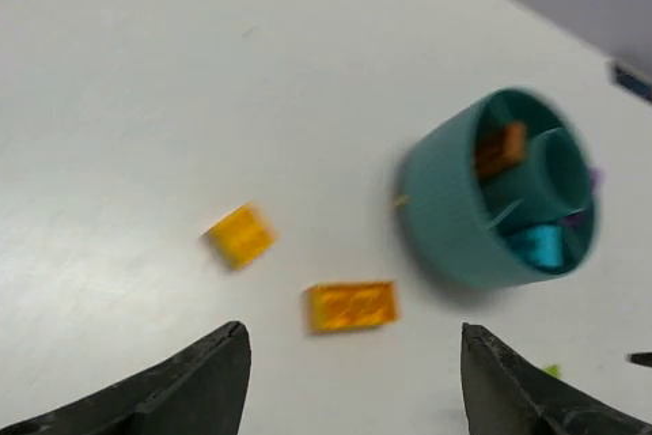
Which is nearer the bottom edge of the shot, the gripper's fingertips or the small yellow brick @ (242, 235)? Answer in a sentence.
The gripper's fingertips are nearer the bottom of the shot than the small yellow brick @ (242, 235).
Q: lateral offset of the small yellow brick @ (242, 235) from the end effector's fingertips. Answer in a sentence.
My estimate is 8 cm left.
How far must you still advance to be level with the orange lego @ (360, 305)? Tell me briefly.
Approximately 15 cm.
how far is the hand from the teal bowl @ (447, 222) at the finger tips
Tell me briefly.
Something like 25 cm.
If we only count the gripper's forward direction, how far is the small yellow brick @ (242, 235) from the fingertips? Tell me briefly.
15 cm from the fingertips.
